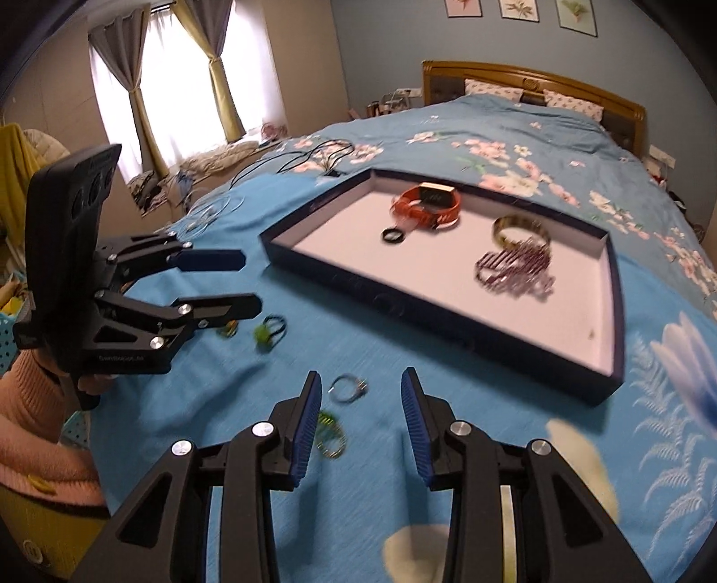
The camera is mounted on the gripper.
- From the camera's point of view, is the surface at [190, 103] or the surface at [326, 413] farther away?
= surface at [190, 103]
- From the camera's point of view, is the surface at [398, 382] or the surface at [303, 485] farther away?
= surface at [398, 382]
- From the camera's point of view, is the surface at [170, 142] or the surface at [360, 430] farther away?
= surface at [170, 142]
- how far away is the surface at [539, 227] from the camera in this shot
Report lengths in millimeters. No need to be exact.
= 231
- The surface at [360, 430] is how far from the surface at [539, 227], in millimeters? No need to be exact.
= 255
